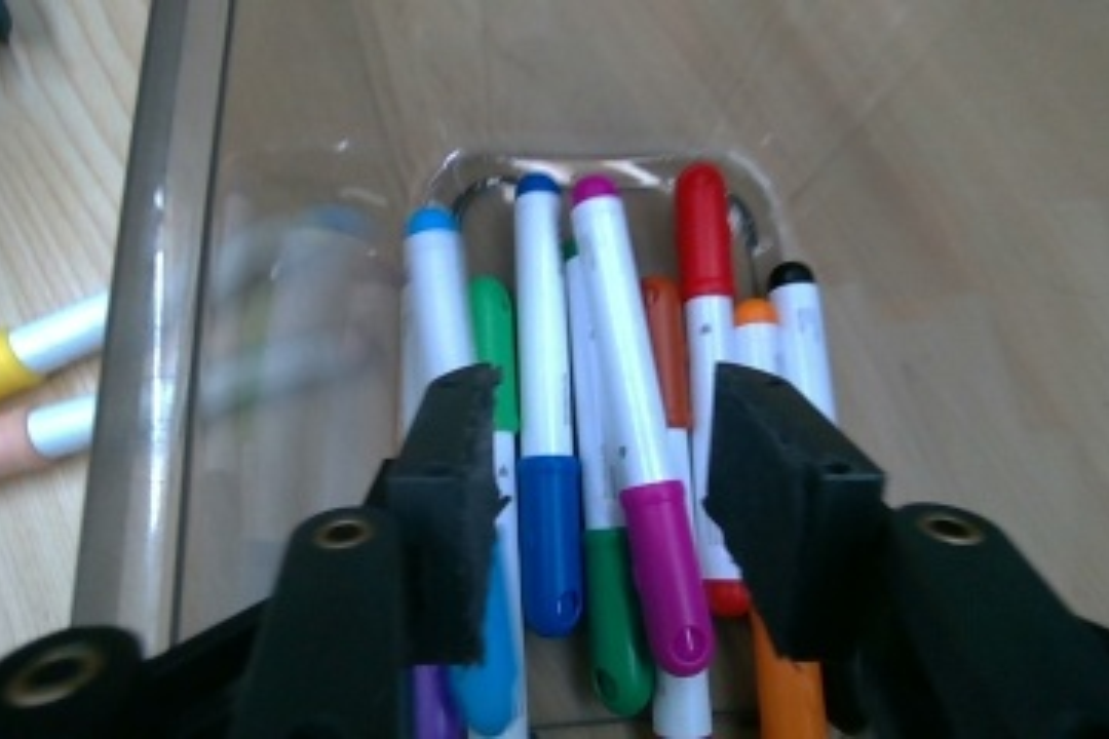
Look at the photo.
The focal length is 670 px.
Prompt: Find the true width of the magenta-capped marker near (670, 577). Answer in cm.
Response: 1.5 cm

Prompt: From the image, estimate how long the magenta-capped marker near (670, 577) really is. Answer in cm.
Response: 4.7 cm

